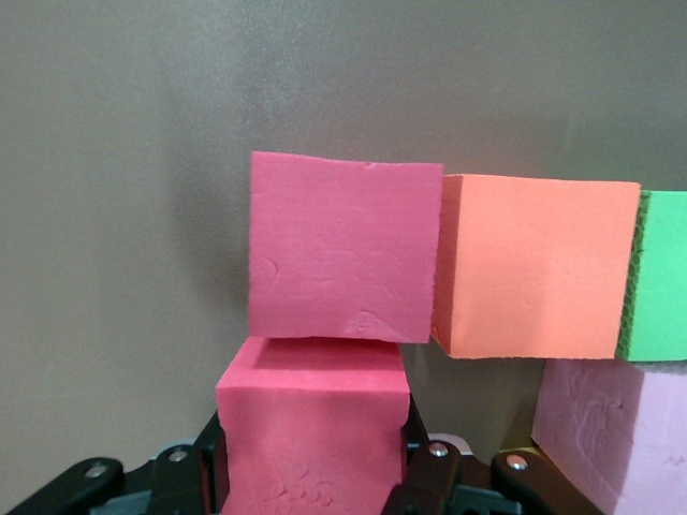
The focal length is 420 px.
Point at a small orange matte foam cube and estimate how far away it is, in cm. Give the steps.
Pixel: (532, 262)
Opposite edges: (437, 265), (626, 274)
Size in the image = sqrt((626 - 437)^2 + (274 - 265)^2) = 189 px
Physical size: about 6.0 cm
Distance = focal length * physical size / size in the image = 420 * 6.0 / 189 = 13.3 cm
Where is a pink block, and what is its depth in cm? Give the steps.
Pixel: (345, 231)
Opposite edges: (250, 243), (434, 255)
Size in the image = sqrt((434 - 250)^2 + (255 - 243)^2) = 184 px
Physical size: about 5.8 cm
Distance = focal length * physical size / size in the image = 420 * 5.8 / 184 = 13.2 cm
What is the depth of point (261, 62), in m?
0.174
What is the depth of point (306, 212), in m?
0.127
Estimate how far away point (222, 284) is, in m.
0.189
